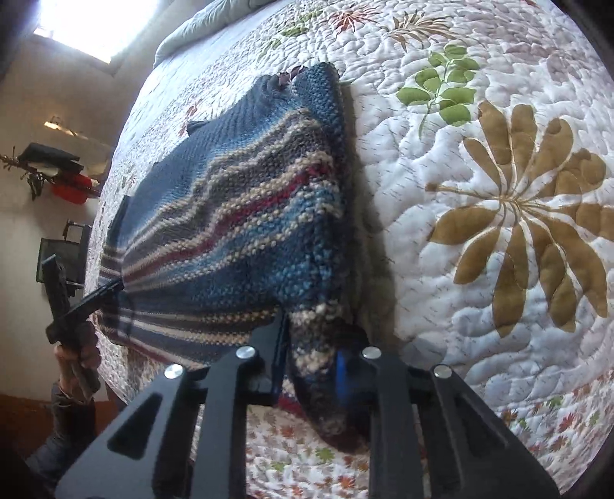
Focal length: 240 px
I'm checking: the sweater seen at (238, 215) further than 58 mm from the camera?
=> yep
Which of these two is further from the camera: point (413, 182), point (204, 281)? Answer in a sentence.
=> That's point (204, 281).
Is point (376, 95) farther from the camera than point (411, 284), or is it the other way around? Answer in a sentence.
=> I think point (376, 95).
